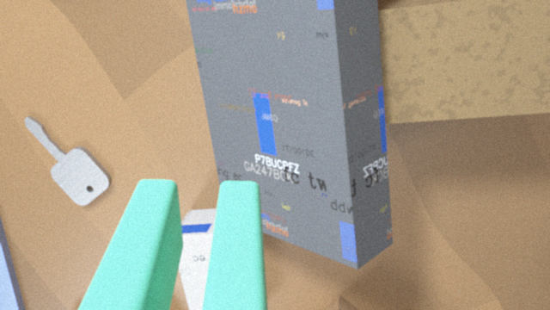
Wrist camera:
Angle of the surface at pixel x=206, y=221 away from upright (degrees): 0 degrees
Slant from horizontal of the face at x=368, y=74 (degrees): 55 degrees
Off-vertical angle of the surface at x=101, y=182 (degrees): 90 degrees
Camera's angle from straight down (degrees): 24 degrees
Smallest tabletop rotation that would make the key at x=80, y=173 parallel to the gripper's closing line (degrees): 49 degrees
